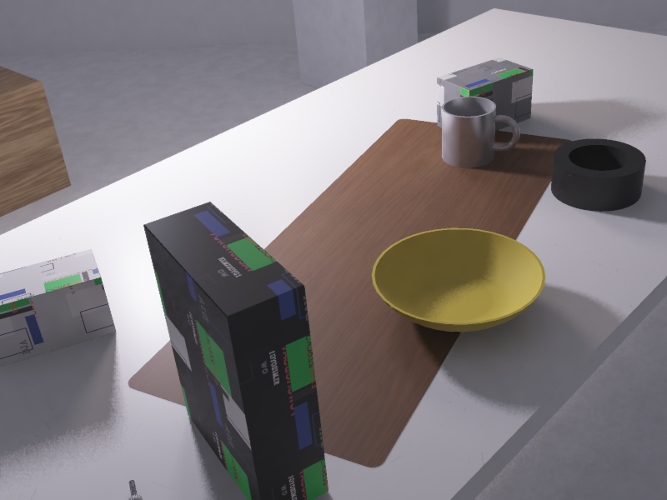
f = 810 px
Question: closer to camera: the bowl located at x=458, y=278 or the mug located at x=473, y=132?
Answer: The bowl

Question: closer to camera: the box located at x=489, y=86 or the point at x=136, y=263?
Answer: The point at x=136, y=263

Question: closer to camera: the point at x=288, y=471 or the point at x=24, y=273?
Answer: The point at x=288, y=471

Question: closer to camera: the point at x=293, y=354 or the point at x=80, y=317?
Answer: The point at x=293, y=354

Question: closer to camera: the point at x=179, y=333 or the point at x=406, y=260?
Answer: The point at x=179, y=333

Question: I need the actual distance from the mug located at x=473, y=132 to the bowl located at x=458, y=278, not the on-screen one.
Answer: 291 mm

